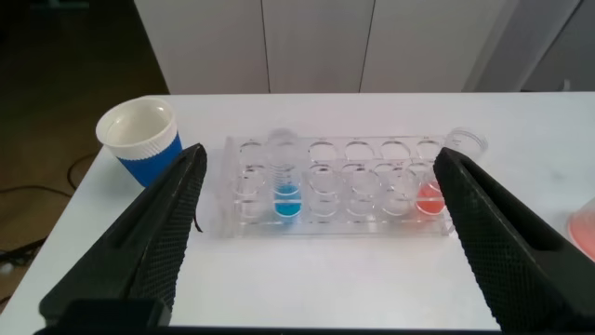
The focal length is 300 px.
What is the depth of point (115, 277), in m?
0.068
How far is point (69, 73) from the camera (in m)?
1.946
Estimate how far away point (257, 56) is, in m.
1.168
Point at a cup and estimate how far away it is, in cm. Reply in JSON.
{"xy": [137, 126], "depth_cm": 32.1}
